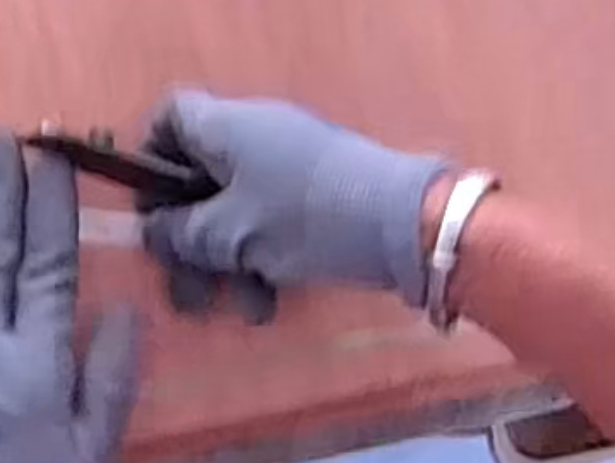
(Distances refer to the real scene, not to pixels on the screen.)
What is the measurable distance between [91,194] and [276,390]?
4.49 inches

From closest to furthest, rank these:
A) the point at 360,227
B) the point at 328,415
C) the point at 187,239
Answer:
the point at 360,227 < the point at 187,239 < the point at 328,415

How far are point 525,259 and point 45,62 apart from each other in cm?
20.8

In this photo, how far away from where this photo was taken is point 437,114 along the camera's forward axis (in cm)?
44.0

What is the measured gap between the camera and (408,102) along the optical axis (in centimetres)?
43.7

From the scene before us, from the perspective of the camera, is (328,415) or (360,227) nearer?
(360,227)

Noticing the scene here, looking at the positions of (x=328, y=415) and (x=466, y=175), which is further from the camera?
(x=328, y=415)

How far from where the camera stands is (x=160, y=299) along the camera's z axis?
399 mm

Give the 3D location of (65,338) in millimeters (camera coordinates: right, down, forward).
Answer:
(-88, 39, 339)

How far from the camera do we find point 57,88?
0.39 meters

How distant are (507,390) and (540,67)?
5.81 inches

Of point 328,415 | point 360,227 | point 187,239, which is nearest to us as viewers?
point 360,227

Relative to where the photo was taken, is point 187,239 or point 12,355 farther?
point 187,239

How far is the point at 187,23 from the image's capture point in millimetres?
409

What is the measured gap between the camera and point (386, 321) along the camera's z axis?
42.8 centimetres

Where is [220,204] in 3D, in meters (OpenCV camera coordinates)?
(-0.032, -0.010, 0.352)

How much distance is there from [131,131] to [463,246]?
153mm

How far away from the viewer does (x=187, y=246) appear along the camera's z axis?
0.37 metres

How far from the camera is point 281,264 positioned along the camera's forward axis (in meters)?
0.34

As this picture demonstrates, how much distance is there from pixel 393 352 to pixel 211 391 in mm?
82

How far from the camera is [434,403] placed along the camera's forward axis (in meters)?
0.45

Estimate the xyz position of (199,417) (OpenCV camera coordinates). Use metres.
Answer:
(-0.046, 0.078, 0.399)

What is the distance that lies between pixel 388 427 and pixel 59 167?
19.8cm
